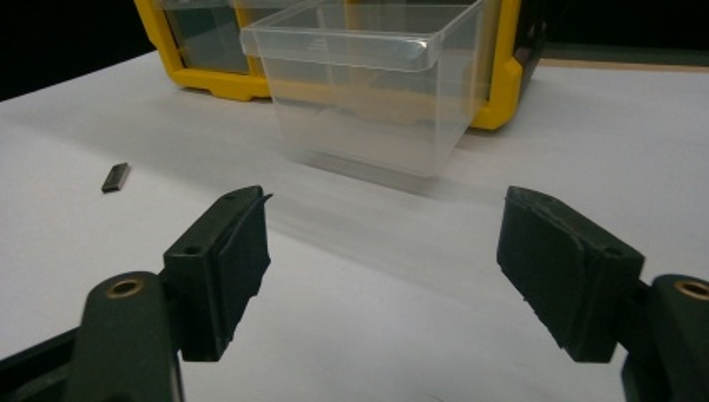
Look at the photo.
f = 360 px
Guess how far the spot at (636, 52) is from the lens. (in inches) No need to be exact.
The depth is 43in.
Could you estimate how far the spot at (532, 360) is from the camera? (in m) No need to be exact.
0.14m, roughly.
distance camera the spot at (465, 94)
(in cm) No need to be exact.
Looks like 22cm.
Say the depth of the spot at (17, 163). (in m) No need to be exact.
Estimated at 0.32m.
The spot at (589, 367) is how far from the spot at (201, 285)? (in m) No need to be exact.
They're about 0.15m apart.
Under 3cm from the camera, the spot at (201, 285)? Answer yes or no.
No
